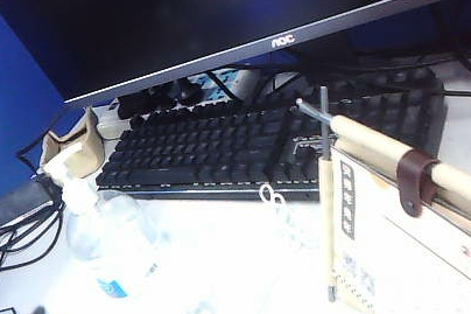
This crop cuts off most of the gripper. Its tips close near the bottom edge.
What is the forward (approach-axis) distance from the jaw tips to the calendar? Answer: 145 mm.
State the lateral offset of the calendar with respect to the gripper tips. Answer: 163 mm to the right.
